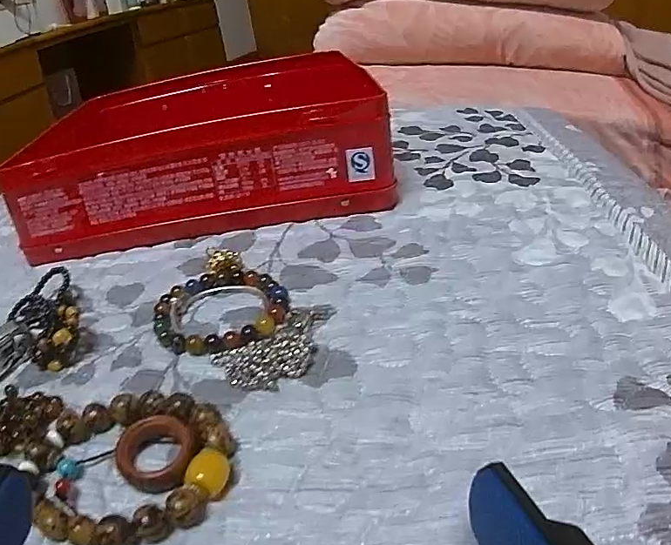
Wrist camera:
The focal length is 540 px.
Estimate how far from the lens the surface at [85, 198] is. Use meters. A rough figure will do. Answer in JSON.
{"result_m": 0.29}
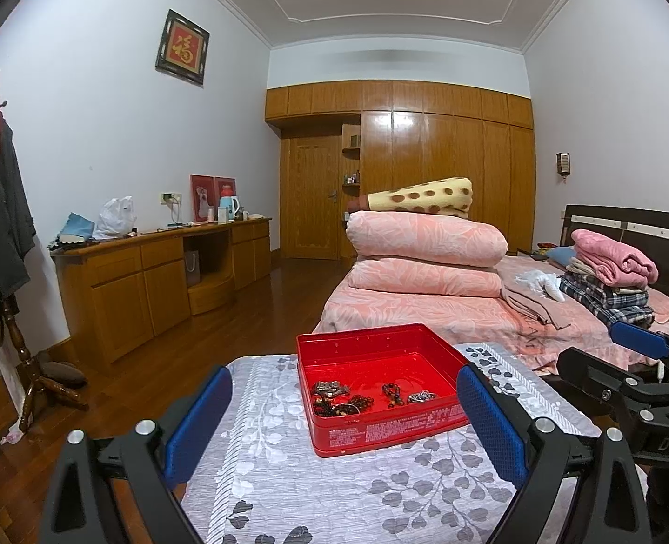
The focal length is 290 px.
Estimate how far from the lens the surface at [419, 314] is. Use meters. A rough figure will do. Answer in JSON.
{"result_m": 0.92}
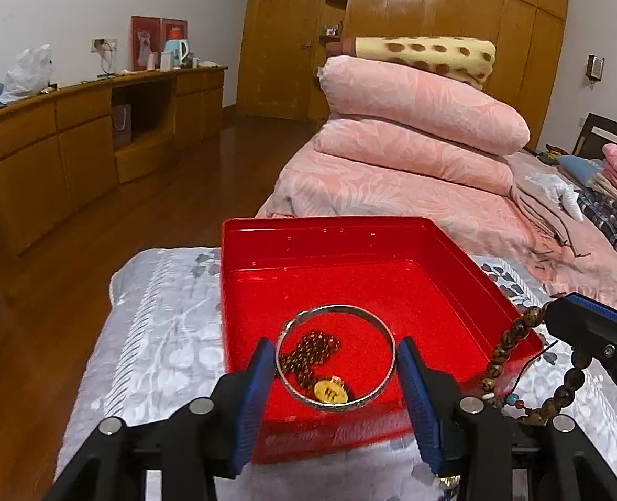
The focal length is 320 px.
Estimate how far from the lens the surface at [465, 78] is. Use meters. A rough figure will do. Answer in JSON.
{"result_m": 0.81}
